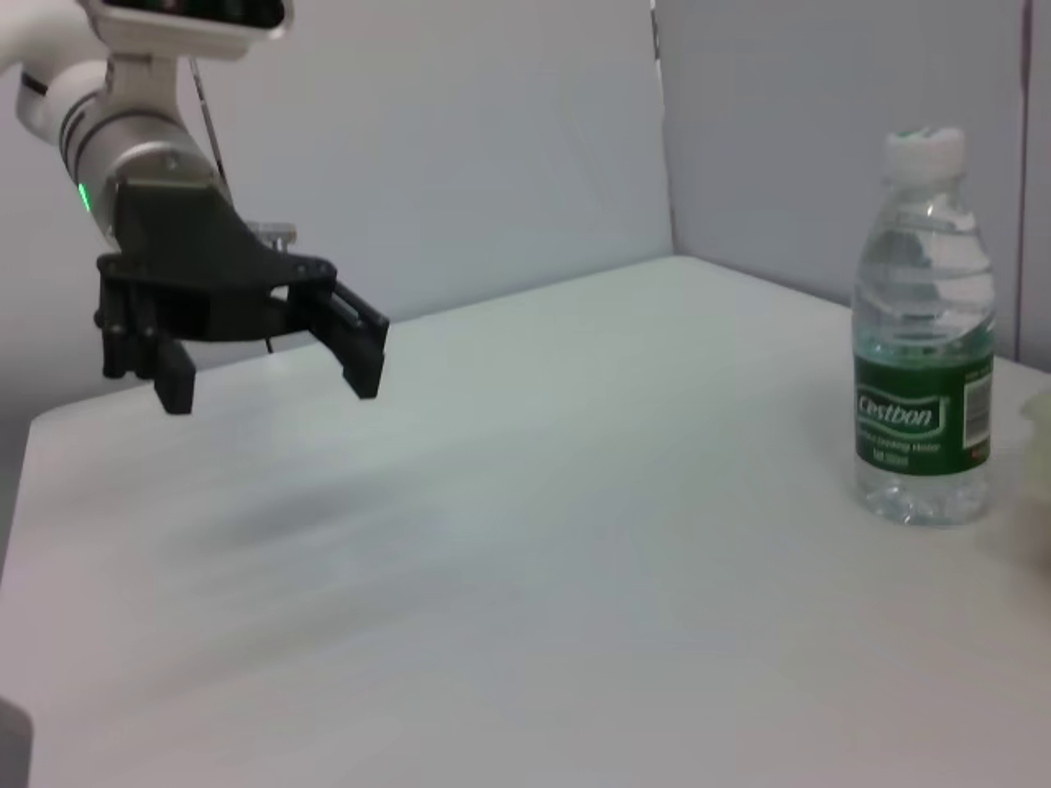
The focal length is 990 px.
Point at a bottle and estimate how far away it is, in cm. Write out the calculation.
Position in the image: (925, 311)
Opposite edges: (924, 130), (924, 524)
Size in pixels = 524 − 130 = 394 px
Physical size ≈ 17.6 cm
Depth = focal length × physical size / size in pixels = 990 × 17.6 / 394 = 44.2 cm
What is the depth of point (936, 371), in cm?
43.1
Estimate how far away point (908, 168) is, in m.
0.41
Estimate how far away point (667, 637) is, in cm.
41.5
